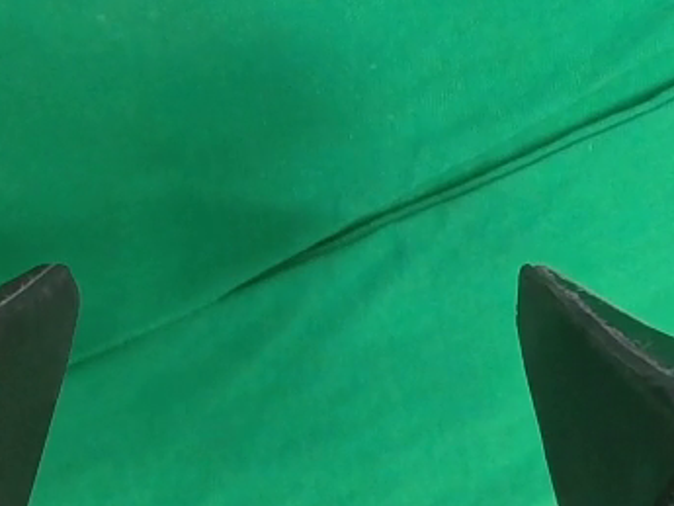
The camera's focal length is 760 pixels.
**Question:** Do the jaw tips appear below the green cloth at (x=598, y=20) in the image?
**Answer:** Yes

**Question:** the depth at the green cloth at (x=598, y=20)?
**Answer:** 213 mm

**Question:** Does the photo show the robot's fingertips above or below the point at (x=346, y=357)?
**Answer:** Above

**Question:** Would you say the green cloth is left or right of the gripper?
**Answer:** Right

